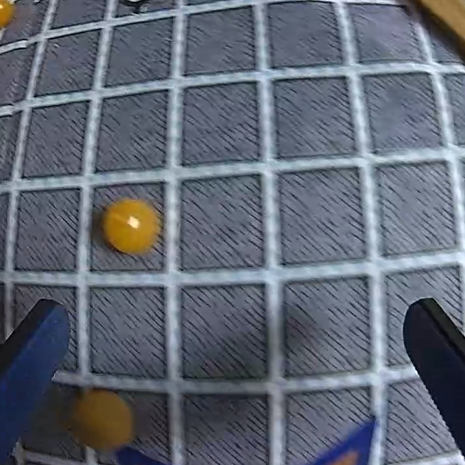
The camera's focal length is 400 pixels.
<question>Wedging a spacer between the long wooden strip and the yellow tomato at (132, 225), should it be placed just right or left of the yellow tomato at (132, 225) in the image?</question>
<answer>right</answer>
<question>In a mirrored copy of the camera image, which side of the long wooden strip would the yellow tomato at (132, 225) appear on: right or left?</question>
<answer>right</answer>
